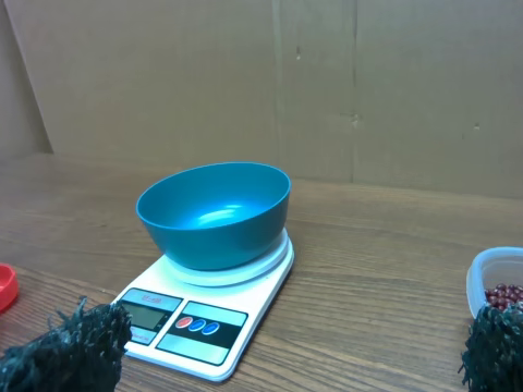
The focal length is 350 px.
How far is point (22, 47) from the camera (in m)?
0.82
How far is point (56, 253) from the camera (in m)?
0.48
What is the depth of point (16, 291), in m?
0.39
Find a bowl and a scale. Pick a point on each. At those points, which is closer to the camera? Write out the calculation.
Bowl: pixel (211, 211), depth ≈ 46.2 cm
Scale: pixel (197, 309), depth ≈ 33.9 cm
Comparison: 33.9 < 46.2
Closer to the camera: scale
